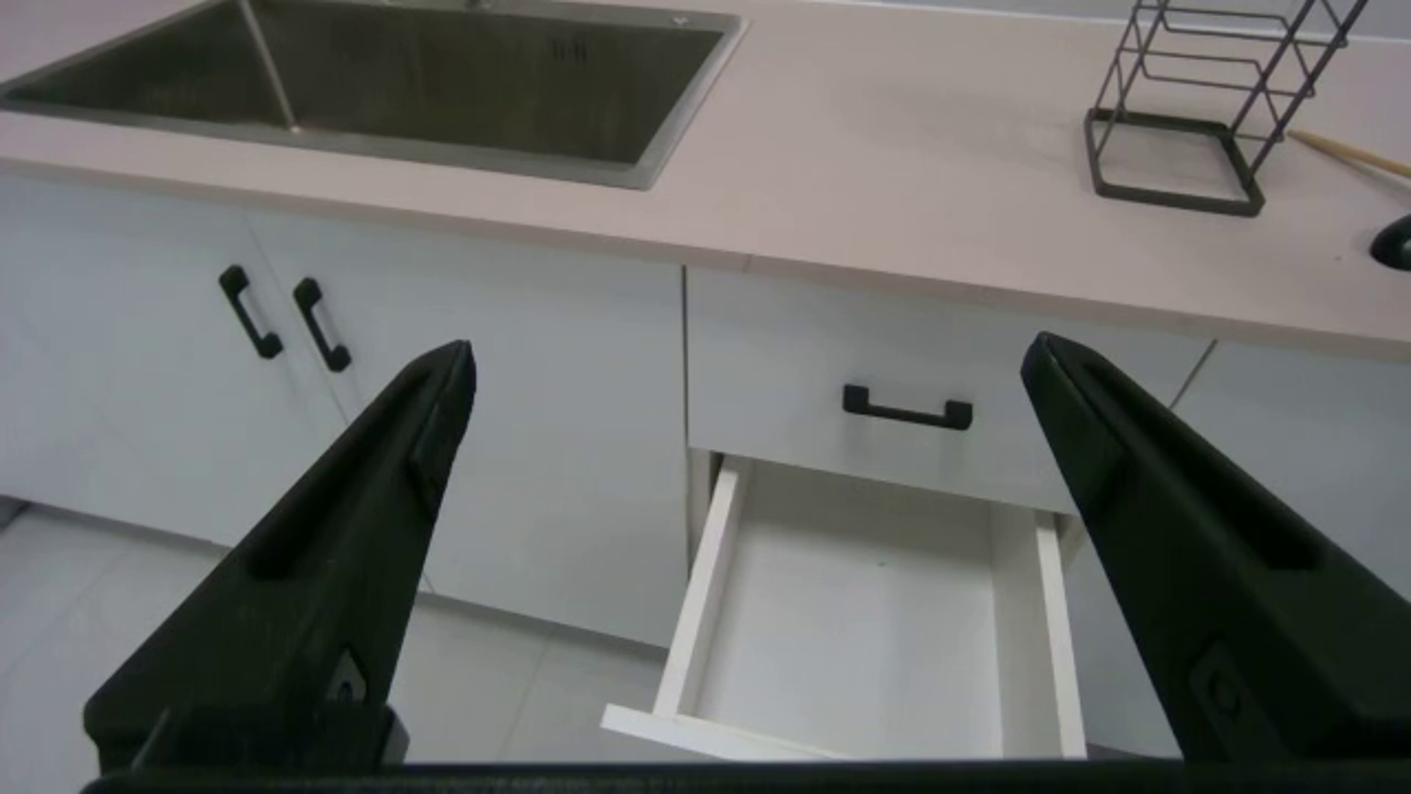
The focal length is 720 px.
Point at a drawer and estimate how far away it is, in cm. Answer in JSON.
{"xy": [874, 647], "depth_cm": 73.7}
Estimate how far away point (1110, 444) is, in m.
0.11
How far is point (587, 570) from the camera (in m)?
0.87
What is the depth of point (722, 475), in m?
0.71
